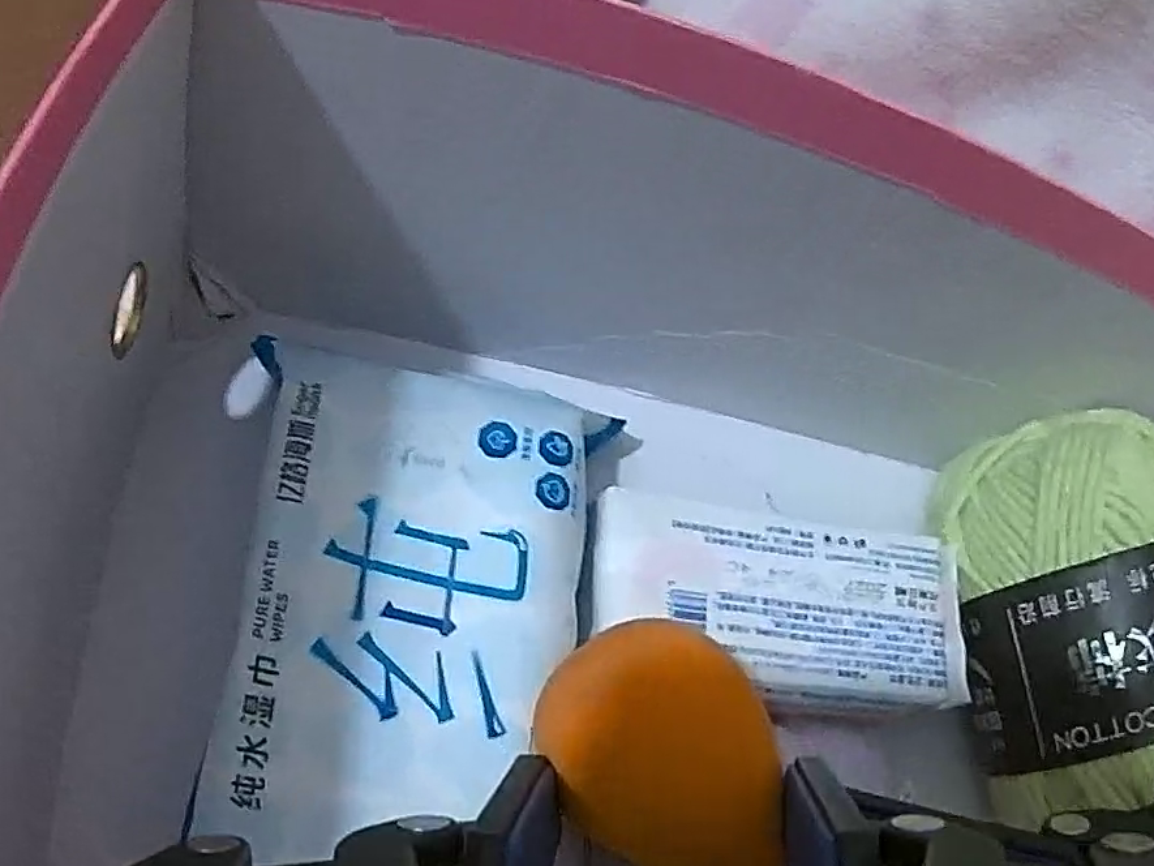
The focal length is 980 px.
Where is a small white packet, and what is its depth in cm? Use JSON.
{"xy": [833, 617], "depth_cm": 20.8}
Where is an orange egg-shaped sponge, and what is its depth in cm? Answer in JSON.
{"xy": [652, 729], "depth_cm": 15.2}
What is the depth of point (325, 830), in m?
0.158
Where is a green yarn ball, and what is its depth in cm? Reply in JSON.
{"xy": [1094, 481], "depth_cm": 20.1}
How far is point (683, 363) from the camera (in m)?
0.224
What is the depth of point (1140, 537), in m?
0.196
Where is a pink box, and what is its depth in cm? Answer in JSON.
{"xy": [436, 158], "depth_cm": 16.3}
